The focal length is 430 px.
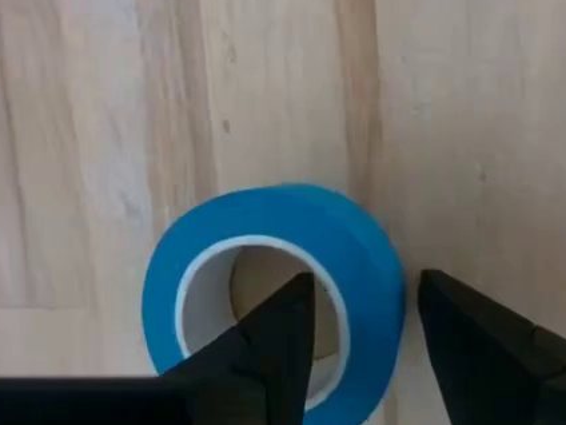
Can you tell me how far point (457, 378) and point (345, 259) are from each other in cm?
3.2

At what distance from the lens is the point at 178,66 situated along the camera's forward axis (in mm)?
119

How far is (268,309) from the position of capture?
82 millimetres

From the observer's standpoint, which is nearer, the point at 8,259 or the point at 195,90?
the point at 195,90

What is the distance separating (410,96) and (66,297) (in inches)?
4.73

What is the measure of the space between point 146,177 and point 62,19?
0.169 ft

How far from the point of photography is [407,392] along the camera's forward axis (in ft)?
0.36

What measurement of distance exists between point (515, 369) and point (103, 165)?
0.387ft

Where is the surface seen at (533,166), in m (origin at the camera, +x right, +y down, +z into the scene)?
(0.056, -0.010, 0.092)

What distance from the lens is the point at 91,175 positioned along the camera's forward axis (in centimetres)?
13.4

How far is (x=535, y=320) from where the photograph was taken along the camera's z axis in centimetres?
9.6

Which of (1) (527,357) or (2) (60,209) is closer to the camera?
(1) (527,357)

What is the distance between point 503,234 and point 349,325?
42 mm

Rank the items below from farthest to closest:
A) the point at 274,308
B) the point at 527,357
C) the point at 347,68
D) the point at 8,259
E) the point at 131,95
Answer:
the point at 8,259
the point at 131,95
the point at 347,68
the point at 274,308
the point at 527,357

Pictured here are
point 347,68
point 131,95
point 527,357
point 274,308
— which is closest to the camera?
point 527,357

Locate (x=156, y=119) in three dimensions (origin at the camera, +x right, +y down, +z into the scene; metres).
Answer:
(-0.034, -0.026, 0.124)

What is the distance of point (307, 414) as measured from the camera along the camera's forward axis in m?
0.09

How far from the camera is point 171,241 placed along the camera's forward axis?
101 millimetres

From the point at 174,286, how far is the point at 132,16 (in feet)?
0.24

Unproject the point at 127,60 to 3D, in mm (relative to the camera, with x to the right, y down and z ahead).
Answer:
(-43, -42, 124)

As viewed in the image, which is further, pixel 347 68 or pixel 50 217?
pixel 50 217

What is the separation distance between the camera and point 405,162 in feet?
0.33

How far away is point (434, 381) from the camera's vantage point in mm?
106
